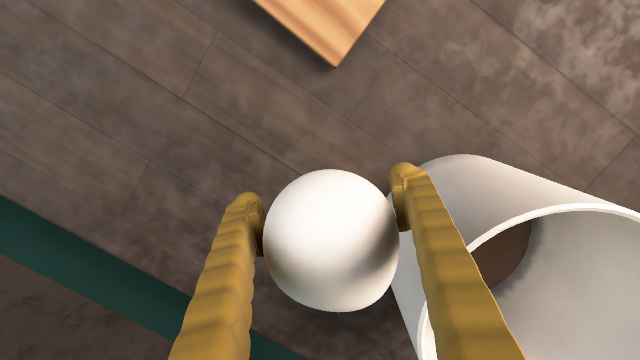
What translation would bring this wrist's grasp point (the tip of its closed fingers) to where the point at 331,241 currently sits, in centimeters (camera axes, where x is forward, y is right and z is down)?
(-7.9, 0.0, 1.3)

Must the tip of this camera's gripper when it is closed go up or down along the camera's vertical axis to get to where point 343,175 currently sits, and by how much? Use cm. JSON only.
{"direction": "up", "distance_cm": 2.1}

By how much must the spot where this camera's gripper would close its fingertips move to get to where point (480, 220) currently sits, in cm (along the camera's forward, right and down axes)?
(8.8, 16.5, 2.5)

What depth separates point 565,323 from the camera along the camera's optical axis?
0.458 metres

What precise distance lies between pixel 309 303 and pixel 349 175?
78mm

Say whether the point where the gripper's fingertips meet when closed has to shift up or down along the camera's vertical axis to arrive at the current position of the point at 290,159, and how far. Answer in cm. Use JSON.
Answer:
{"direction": "up", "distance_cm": 5.5}

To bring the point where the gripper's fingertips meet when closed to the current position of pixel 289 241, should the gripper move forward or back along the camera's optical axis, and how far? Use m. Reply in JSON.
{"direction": "back", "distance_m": 0.074}

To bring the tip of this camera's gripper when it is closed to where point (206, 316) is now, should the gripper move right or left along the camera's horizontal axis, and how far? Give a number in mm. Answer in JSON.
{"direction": "left", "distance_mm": 46}

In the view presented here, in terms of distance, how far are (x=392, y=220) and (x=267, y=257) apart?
7.7cm

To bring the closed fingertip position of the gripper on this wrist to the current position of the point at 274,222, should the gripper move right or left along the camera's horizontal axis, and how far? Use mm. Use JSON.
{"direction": "left", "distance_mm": 32}

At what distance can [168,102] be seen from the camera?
522 millimetres

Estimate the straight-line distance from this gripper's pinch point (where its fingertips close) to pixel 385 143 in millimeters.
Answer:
336

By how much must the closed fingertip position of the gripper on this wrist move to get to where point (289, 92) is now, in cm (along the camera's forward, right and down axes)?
(28.4, -5.8, -16.8)

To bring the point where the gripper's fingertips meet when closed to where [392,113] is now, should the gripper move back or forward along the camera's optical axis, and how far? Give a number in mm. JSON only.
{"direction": "forward", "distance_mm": 292}

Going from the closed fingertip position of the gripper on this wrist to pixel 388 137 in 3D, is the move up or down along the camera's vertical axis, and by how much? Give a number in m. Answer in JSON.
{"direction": "up", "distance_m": 0.094}

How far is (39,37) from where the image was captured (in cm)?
49.5

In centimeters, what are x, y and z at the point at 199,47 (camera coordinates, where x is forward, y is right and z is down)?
(49.8, -19.9, -21.9)

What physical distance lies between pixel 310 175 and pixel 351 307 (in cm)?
8.0

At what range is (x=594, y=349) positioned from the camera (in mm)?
410

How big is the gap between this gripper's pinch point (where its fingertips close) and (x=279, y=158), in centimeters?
32.9
